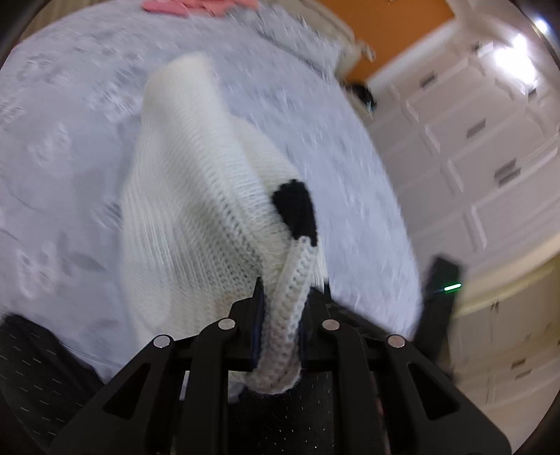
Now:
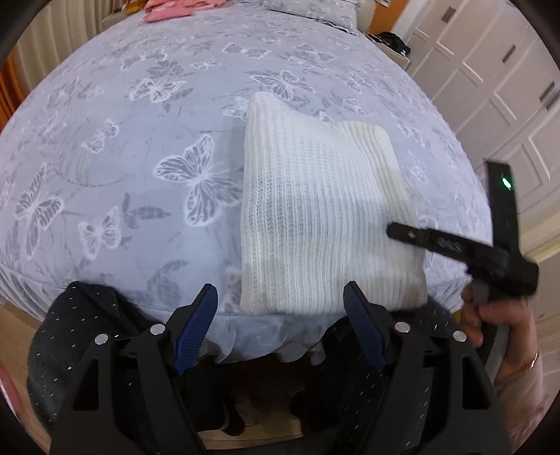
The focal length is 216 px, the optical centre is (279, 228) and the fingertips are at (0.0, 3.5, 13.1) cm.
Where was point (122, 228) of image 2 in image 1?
[58, 272]
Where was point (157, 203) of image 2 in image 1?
[93, 253]
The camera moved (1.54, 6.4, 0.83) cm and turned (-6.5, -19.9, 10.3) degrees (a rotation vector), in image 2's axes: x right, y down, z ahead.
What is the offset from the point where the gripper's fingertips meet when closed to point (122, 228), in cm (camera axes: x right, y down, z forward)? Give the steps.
In image 1: (58, 272)
Lens distortion: too large to triangulate
Estimated depth: about 20.1 cm
Right of the camera: about -18.0 cm
Down from the camera: about 0.0 cm
Offset = (right, down, depth) - fingertips = (-18.0, 0.0, 20.1) - (0.0, 3.5, 13.1) = (-18.0, -3.5, 7.0) cm
Between the fingers? no
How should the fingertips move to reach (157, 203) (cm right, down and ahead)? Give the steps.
In image 1: (93, 253)
Lens distortion: too large to triangulate
Estimated depth: about 22.4 cm
Right of the camera: about -14.3 cm
Down from the camera: about -2.9 cm
Offset = (right, down, depth) - fingertips = (-14.3, -2.9, 22.4) - (0.0, 3.5, 13.1) = (-14.3, -6.4, 9.3) cm
Between the fingers? no
